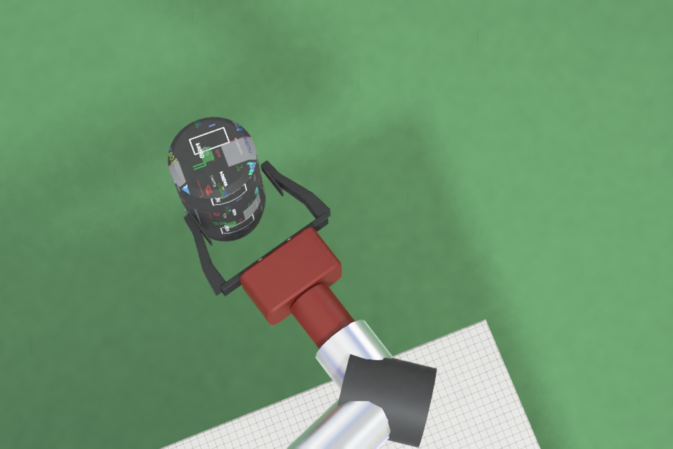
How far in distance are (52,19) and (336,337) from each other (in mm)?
1191

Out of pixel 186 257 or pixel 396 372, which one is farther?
pixel 186 257

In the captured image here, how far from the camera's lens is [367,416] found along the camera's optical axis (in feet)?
3.734

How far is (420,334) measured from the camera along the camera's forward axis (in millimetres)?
2043

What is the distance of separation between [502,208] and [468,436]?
2.545 feet

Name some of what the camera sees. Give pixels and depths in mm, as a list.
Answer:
- jar (218,177): 1188 mm

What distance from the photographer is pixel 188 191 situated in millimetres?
1189

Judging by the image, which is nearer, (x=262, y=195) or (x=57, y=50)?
(x=262, y=195)

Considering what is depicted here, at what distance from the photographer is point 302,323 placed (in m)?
1.200

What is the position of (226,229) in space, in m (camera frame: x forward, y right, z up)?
(1.267, -0.109, -0.005)

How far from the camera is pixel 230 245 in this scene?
2.076m

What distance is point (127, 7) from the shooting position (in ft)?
7.114

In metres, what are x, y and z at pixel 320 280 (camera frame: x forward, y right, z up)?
(1.205, -0.016, -0.053)

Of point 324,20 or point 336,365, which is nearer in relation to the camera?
point 336,365

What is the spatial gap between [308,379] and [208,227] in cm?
80.4

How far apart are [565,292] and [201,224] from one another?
0.944 meters

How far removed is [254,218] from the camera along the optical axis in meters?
1.280

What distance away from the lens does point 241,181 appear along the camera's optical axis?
1.190m
